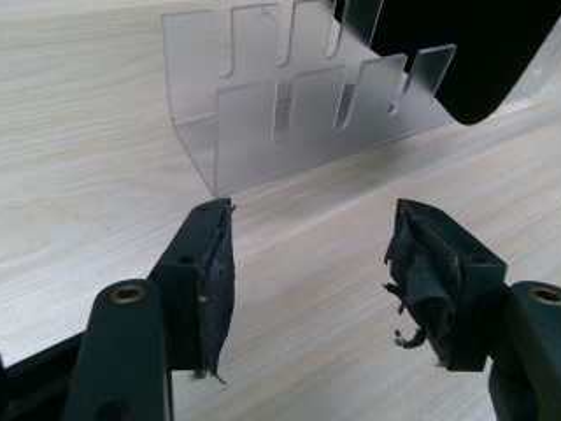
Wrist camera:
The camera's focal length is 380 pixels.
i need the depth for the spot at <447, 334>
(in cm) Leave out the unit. 7.7
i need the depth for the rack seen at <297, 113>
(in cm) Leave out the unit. 18.1
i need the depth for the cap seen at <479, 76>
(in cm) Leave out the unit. 19.9
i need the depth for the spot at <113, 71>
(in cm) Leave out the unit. 26.3
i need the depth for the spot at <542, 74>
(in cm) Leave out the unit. 30.4
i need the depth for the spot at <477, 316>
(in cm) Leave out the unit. 7.5
